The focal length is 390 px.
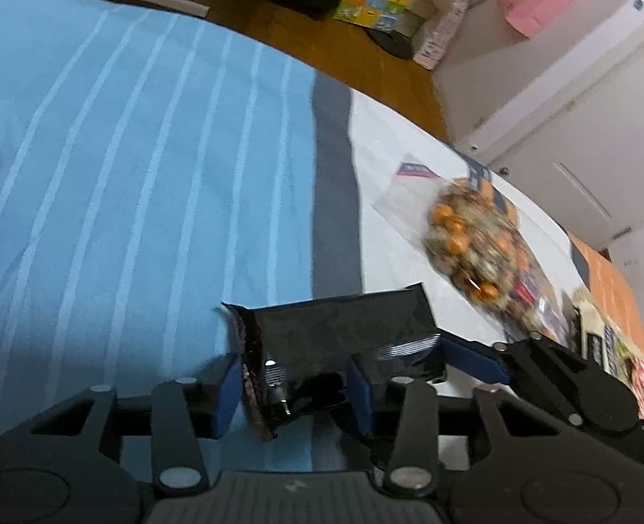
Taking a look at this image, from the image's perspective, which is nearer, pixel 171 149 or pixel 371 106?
pixel 171 149

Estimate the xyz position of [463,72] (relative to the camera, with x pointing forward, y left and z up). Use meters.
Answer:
(1.246, -0.526, 0.689)

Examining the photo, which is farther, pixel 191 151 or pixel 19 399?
pixel 191 151

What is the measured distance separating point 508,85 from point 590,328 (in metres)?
1.023

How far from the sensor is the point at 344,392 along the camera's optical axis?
0.152m

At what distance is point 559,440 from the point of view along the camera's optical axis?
64mm

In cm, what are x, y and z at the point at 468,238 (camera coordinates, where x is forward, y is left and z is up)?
(24.6, -9.7, 1.6)

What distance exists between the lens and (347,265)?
22.0cm

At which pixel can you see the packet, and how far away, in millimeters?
(340,331), 161 millimeters

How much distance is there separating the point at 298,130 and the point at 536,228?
271mm

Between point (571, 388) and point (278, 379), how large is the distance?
14.6cm

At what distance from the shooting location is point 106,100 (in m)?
0.183

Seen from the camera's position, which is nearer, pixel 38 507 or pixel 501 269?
pixel 38 507

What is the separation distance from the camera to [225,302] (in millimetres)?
176

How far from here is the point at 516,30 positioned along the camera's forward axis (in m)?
1.007

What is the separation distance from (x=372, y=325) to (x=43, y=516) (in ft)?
0.474

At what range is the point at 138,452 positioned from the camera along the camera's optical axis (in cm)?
12.6

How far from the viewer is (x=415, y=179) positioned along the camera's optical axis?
292 millimetres
